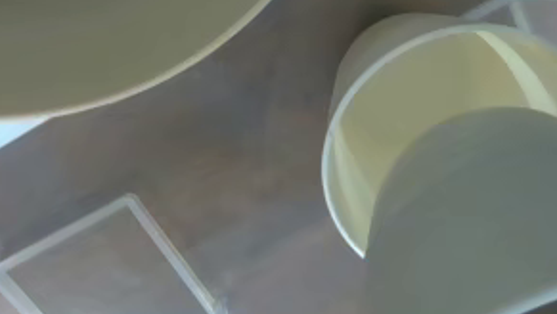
Is the surface at (203, 18) in front of the surface at (274, 69), as seen from the camera? Reply YES or NO. Answer: YES
Under 0.4 metres from the camera, the surface at (267, 236)? Reply YES or NO. Answer: YES
Out of the surface at (219, 152) and the surface at (209, 22), which one is the farther away? Answer: I think the surface at (219, 152).
Report the point-to-point distance between the surface at (267, 236) and the surface at (378, 94). Give it in meters. Answer: Just about 0.079 metres.
Depth to the surface at (378, 94), please. Give it in meters. Answer: Estimated at 0.246 metres.
Please give distance of the surface at (203, 18) from the surface at (219, 152). Give it in meters. Answer: approx 0.089 metres
Please report the distance between the lens and the surface at (89, 129). Give it in meters. Answer: It's 0.255 metres away.
